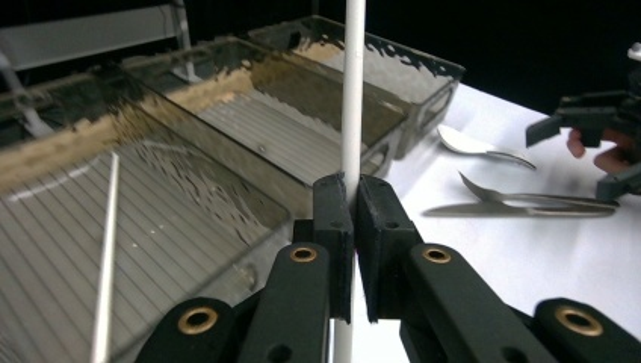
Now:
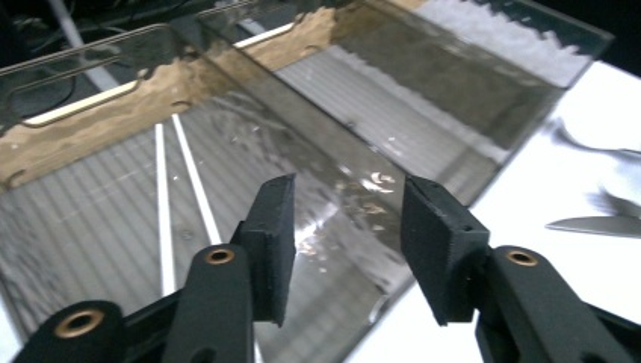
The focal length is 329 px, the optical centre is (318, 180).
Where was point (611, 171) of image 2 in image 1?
[480, 169]
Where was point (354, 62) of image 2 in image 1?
[268, 101]
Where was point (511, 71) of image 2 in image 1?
[380, 95]
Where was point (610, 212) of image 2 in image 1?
[477, 199]
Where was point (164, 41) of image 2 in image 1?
[92, 89]
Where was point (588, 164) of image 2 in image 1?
[463, 165]
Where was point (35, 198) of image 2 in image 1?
out of view
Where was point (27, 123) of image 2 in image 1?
out of view
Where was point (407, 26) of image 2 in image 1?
[302, 68]
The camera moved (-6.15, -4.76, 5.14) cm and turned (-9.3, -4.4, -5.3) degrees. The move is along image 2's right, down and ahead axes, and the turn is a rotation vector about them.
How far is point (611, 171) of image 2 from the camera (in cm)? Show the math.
Match in image 1: (480, 169)
Lens distortion: small
With the camera's turn undone = (480, 169) rotated by (9.3, 4.4, 5.3) degrees = (518, 130)
Disparity in x = 518 − 611 = -93 px
Pixels from centre = 518 − 318 = 200 px
Depth = (focal length × move right − pixels from centre × move ahead) ÷ disparity = (329 × (-6.15) − 200 × 5.14) ÷ (-93) = (-2023.35 − 1028) ÷ (-93) = -3051.35 ÷ (-93) = 32.8 cm
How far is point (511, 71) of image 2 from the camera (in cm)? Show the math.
Match in image 1: (380, 95)
Lens distortion: small
With the camera's turn undone = (380, 95) rotated by (9.3, 4.4, 5.3) degrees = (422, 41)
Disparity in x = 422 − 511 = -89 px
Pixels from centre = 422 − 318 = 104 px
Depth = (focal length × move right − pixels from centre × move ahead) ÷ disparity = (329 × (-6.15) − 104 × 5.14) ÷ (-89) = (-2023.35 − 534.56) ÷ (-89) = -2557.91 ÷ (-89) = 28.7 cm
